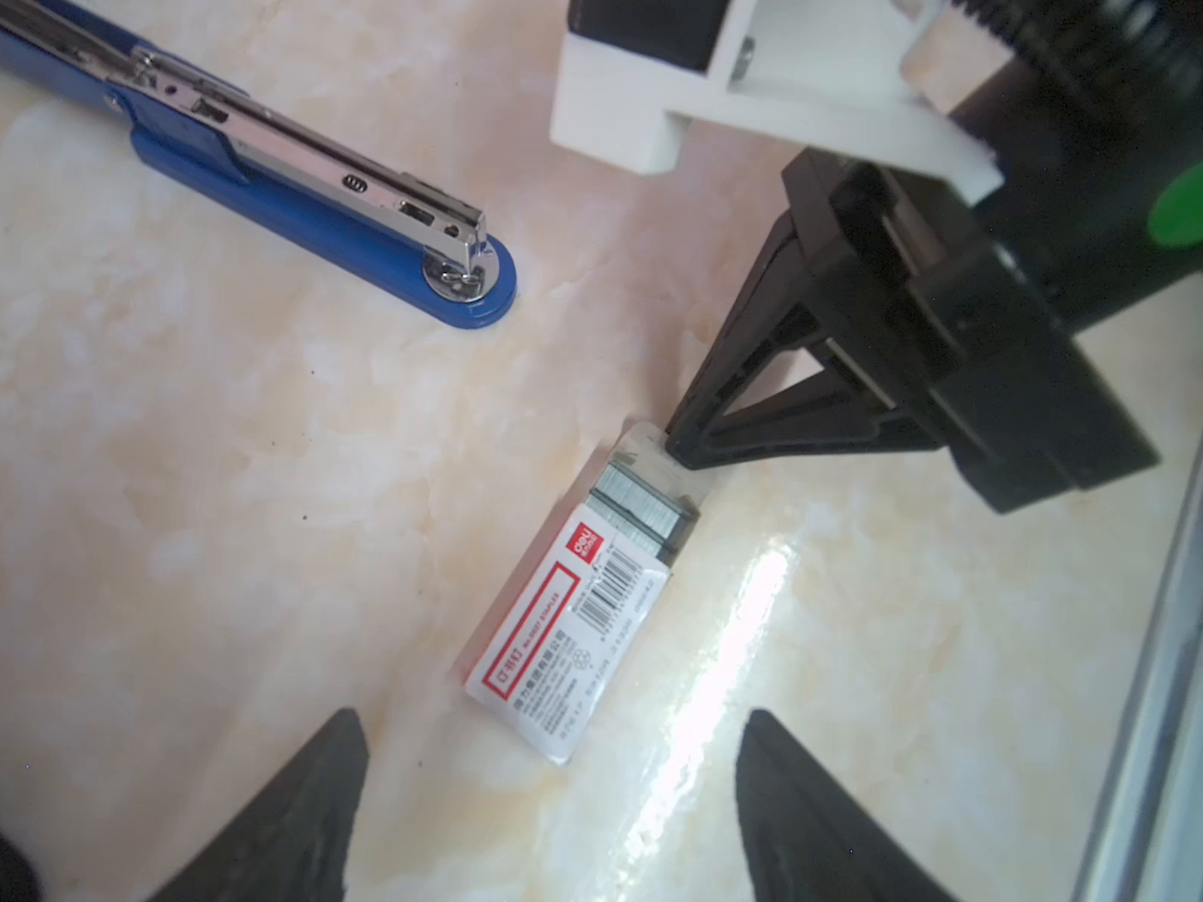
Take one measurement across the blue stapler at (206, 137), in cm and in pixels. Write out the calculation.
Physical size ~ 4.1 cm
Opposite edges: (183, 182), (234, 86)
Apparent size = sqrt((234 - 183)**2 + (182 - 86)**2) = 109 px
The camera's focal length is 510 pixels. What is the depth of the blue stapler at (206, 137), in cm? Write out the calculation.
Distance from the camera = focal length * physical size / apparent size = 510 * 4.1 / 109 = 19.2 cm
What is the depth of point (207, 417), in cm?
17.9
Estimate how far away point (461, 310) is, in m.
0.190
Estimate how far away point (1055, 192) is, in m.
0.096
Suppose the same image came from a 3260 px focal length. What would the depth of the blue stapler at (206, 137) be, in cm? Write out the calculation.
Distance from the camera = focal length * physical size / apparent size = 3260 * 4.1 / 109 = 122.6 cm
